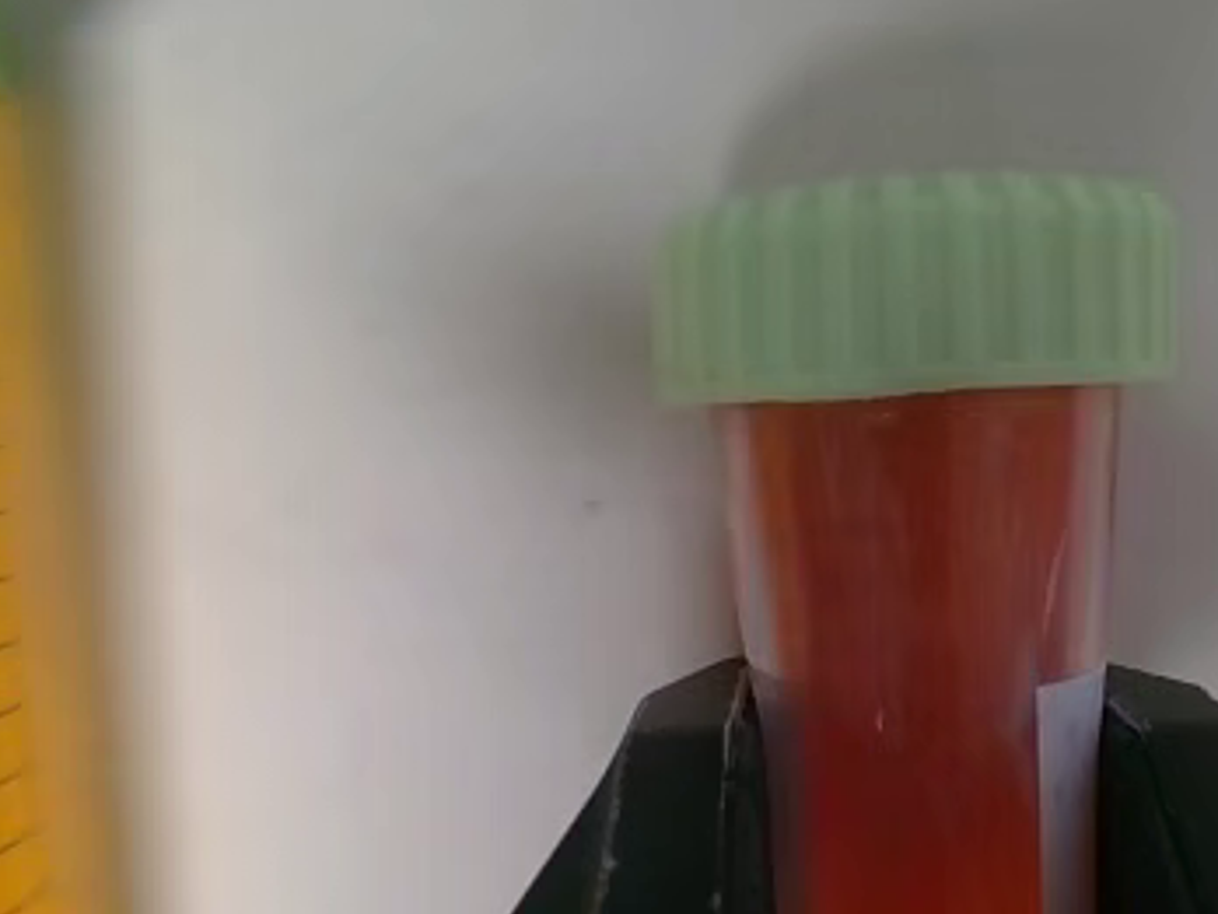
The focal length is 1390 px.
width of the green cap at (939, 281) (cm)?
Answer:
1.1 cm or so.
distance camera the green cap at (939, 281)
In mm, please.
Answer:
I'd estimate 75 mm.
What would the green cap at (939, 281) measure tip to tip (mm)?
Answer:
It comes to about 31 mm.
